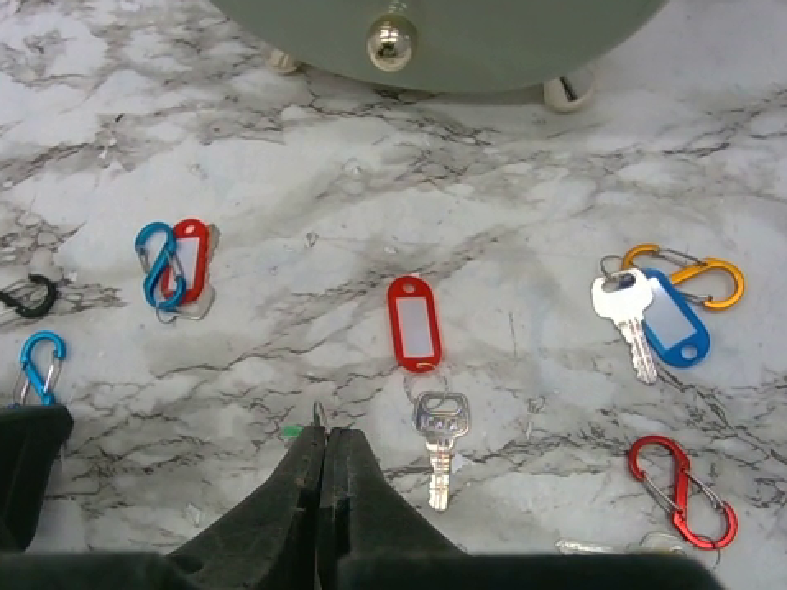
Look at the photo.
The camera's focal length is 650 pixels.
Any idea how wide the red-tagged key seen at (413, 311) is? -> Approximately 2.2cm
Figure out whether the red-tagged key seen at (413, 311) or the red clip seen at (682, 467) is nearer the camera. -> The red clip
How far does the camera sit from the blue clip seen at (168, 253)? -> Approximately 32.9cm
